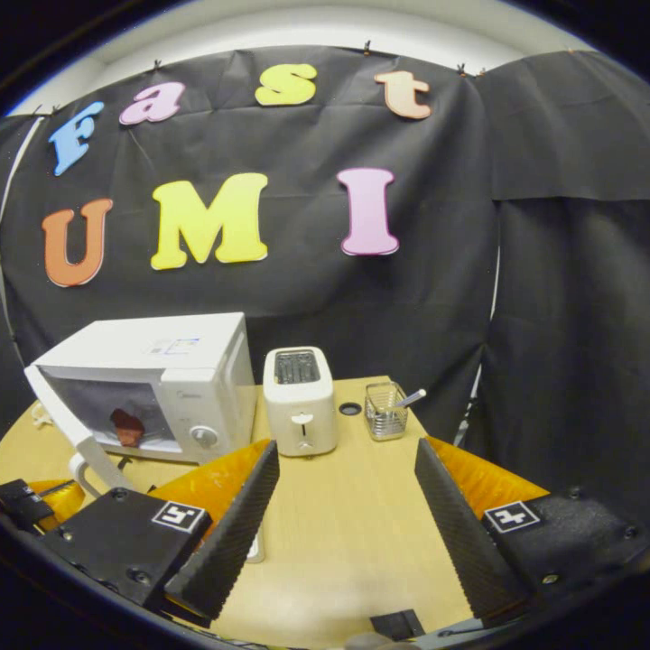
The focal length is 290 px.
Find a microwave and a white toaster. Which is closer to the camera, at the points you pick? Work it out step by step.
Microwave: pixel (163, 361), depth: about 37.3 cm
White toaster: pixel (300, 402), depth: about 45.4 cm
Depths: 37.3 < 45.4
Answer: microwave
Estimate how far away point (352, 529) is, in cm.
33.3
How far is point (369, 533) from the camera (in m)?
0.322
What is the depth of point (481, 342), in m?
0.925
